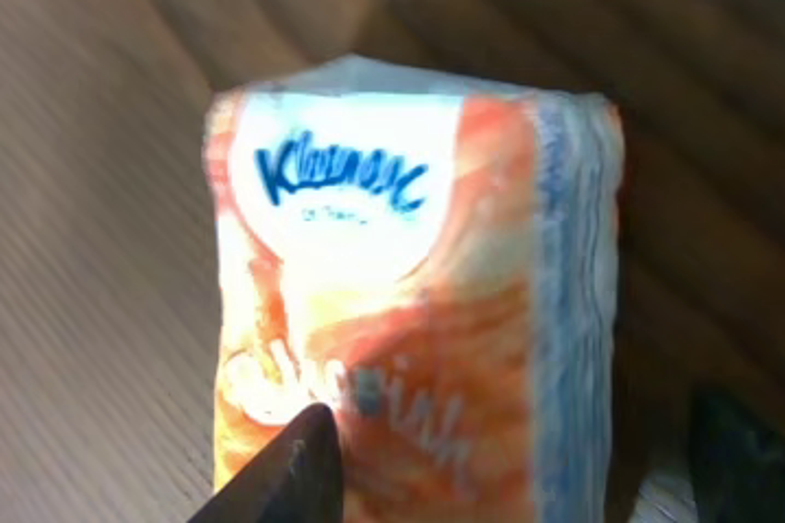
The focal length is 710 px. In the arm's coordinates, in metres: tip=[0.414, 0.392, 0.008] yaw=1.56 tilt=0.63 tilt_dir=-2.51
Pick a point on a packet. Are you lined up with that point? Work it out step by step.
Packet: pixel (414, 184)
Where the gripper would land if lowered vertically: (490, 451)
Offset right in the picture ≈ -0.003 m
Offset up in the picture ≈ 0.035 m
Picture right, in the arm's axes = (cos(yaw), sin(yaw)) = (cos(1.56), sin(1.56)) = (0.011, 1.000)
Picture up, in the arm's axes = (-sin(yaw), cos(yaw)) = (-1.000, 0.011)
Move = offset right × picture right + offset up × picture up = -0.003 × (0.011, 1.000) + 0.035 × (-1.000, 0.011) = (-0.035, -0.003) m
New position = tip + move = (0.414, 0.392) + (-0.035, -0.003) = (0.379, 0.389) m
Length of the move = √((-0.035)² + (-0.003)²) = 0.035 m
Lined up (within 0.02 m)? 0.035 ≥ 0.02, so no
